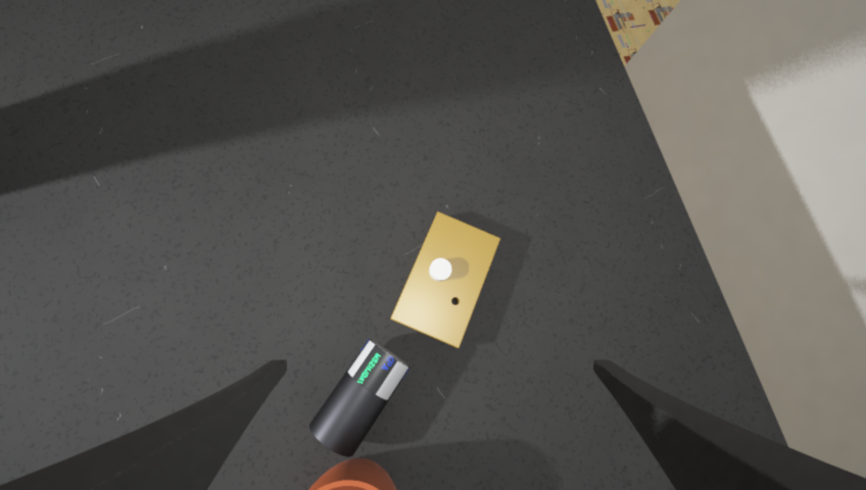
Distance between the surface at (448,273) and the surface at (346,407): 10.3 cm
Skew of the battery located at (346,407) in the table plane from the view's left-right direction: 56°
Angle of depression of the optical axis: 75°
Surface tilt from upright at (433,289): 90°
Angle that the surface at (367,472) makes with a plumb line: 3°
